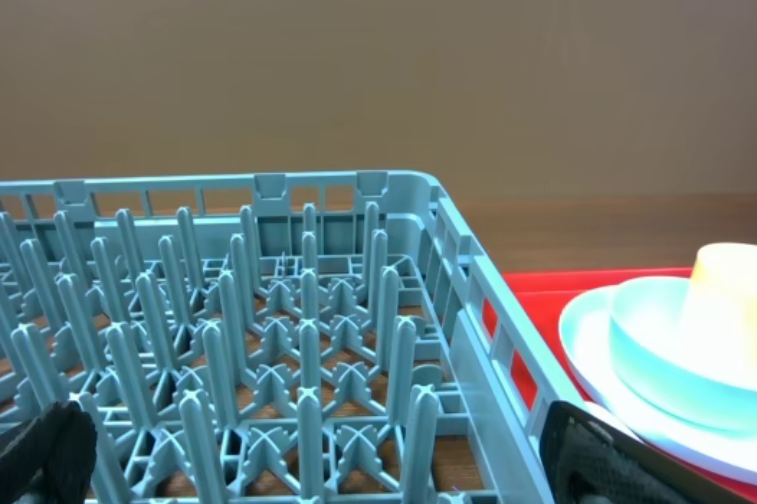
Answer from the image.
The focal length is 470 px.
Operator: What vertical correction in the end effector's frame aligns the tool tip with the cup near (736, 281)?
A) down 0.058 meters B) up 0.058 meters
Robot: A
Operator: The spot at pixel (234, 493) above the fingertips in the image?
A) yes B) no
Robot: B
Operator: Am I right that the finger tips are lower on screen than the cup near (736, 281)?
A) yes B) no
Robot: A
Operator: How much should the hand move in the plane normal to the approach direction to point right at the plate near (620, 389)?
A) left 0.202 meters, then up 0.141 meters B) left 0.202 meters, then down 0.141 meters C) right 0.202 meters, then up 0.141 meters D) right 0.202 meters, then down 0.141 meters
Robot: D
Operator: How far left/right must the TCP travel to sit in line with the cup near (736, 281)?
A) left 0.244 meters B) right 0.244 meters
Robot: B
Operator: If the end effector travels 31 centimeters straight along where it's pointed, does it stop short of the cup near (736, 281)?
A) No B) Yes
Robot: A
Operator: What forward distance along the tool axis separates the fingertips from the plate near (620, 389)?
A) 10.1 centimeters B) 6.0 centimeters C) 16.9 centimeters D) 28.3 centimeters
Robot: C
